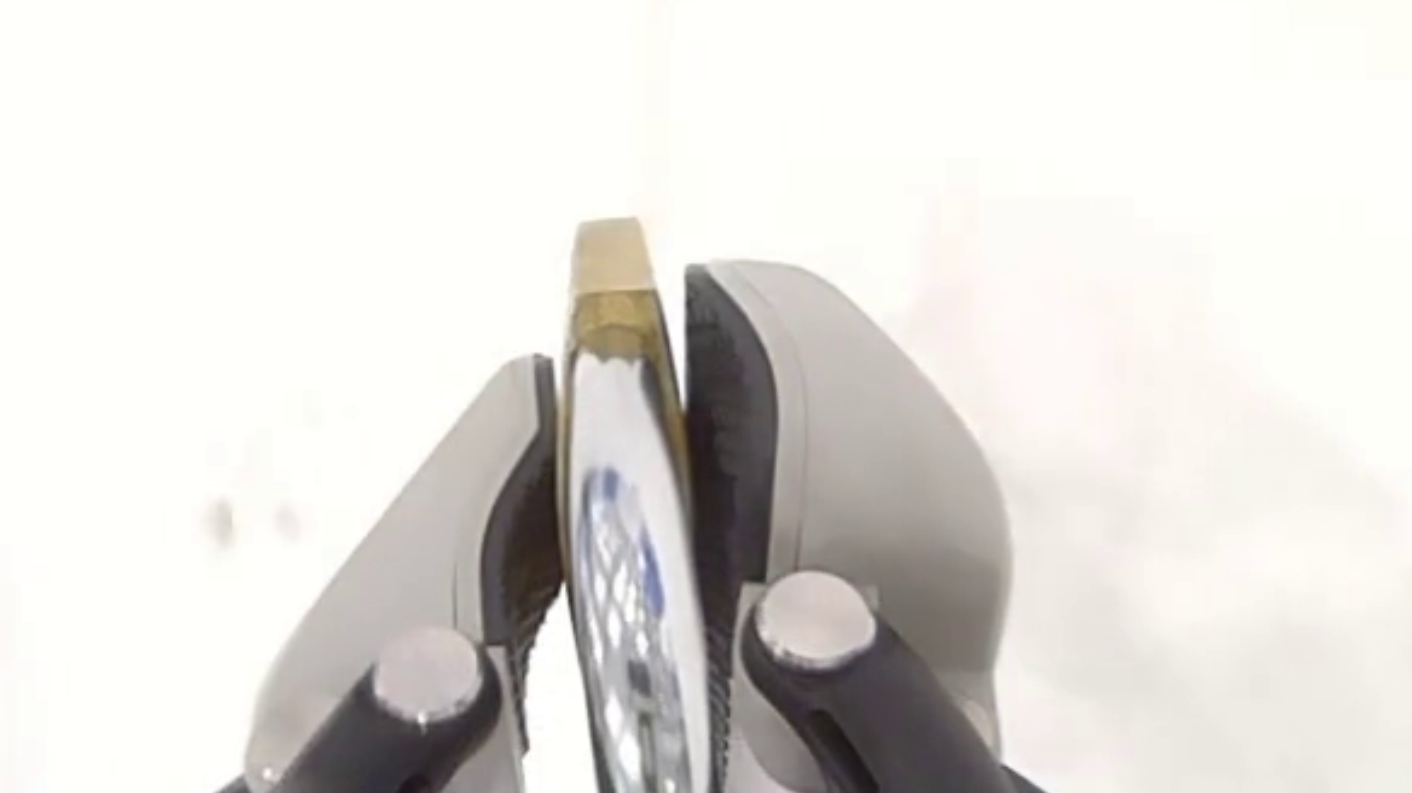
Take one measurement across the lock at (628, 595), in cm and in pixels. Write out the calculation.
Real size ≈ 1.1 cm
Endpoints: (569, 602), (698, 587)
Apparent size = sqrt((698 - 569)^2 + (602 - 587)^2) = 130 px
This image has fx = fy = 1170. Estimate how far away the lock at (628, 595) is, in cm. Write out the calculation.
Depth = focal length * real size / apparent size = 1170 * 1.1 / 130 = 9.9 cm
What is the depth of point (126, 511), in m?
0.29
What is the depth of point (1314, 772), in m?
0.13
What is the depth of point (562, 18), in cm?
17.8
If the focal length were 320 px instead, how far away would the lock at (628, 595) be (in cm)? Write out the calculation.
Depth = focal length * real size / apparent size = 320 * 1.1 / 130 = 2.7 cm
